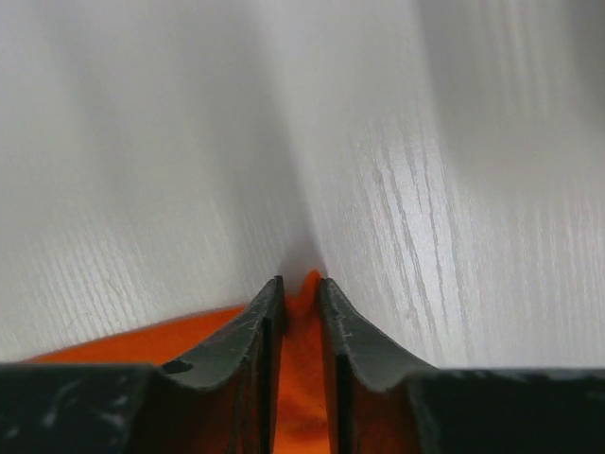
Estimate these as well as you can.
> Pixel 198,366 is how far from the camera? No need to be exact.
0.07 m
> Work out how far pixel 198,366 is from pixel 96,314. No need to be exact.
0.10 m
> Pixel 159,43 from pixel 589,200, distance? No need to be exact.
0.16 m
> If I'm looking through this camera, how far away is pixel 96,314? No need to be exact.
0.15 m
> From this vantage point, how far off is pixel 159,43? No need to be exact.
0.13 m
